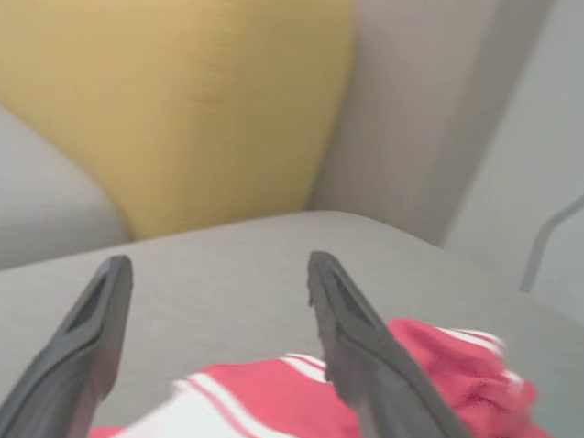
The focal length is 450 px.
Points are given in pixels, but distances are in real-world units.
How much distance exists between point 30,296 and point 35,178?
28.5 cm

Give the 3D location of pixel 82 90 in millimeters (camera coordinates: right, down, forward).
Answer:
(-322, -200, 653)

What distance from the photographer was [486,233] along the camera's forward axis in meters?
0.891

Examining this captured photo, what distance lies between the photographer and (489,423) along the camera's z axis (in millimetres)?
214

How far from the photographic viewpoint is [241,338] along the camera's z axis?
1.007 ft

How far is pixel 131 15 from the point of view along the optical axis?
1.846 feet

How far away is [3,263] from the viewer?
0.427 metres

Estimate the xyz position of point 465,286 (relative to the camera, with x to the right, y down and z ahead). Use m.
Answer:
(0.184, 0.073, 0.518)

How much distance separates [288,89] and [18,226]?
378 millimetres

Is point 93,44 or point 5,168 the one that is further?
point 93,44

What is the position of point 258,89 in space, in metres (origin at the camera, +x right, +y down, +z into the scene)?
(-0.043, -0.164, 0.571)

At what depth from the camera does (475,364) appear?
0.728ft

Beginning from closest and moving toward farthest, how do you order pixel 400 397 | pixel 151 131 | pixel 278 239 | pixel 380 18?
pixel 400 397 < pixel 278 239 < pixel 151 131 < pixel 380 18

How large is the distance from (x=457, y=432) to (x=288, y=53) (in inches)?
22.45

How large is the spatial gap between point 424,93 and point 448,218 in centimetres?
27.0

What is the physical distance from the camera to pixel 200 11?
0.512 meters

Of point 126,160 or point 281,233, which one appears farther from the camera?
point 126,160

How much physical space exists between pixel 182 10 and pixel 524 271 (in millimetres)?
717

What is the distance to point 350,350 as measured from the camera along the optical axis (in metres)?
0.082

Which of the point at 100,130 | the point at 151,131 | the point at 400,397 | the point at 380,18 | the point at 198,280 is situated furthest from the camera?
the point at 380,18

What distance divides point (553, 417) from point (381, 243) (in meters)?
0.272

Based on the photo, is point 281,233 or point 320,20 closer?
point 281,233

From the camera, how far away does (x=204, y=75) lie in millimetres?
526
